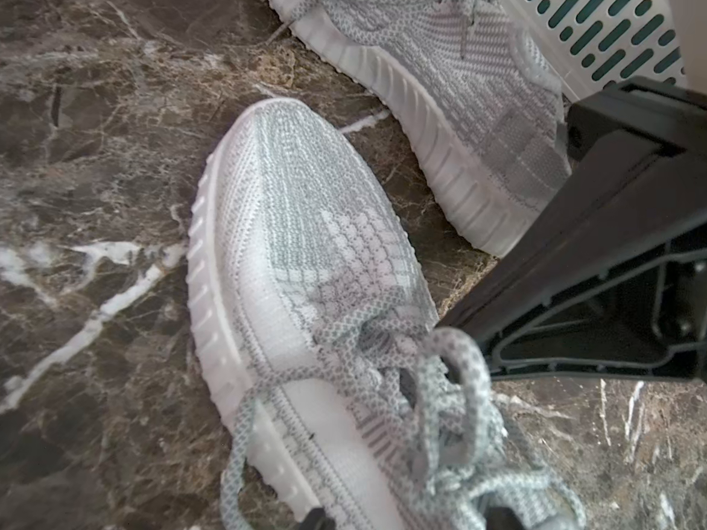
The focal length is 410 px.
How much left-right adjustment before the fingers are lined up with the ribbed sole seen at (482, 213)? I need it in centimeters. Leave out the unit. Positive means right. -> 3.7
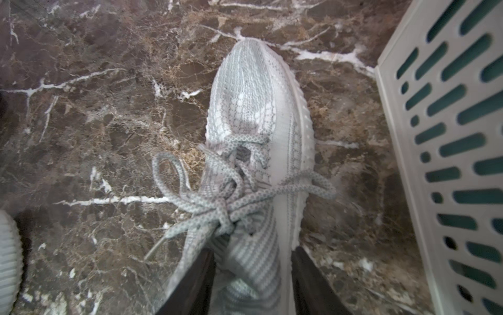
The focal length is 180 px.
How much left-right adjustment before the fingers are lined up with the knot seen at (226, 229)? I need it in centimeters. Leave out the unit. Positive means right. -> -1.3
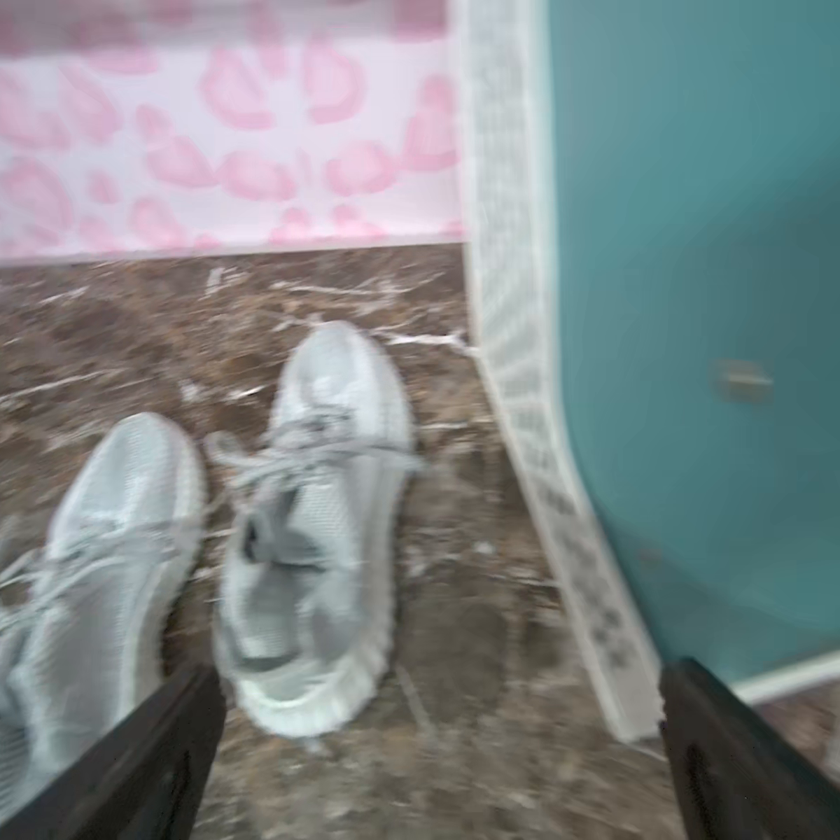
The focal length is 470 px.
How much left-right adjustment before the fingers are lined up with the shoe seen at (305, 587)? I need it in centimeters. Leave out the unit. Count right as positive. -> -6.5
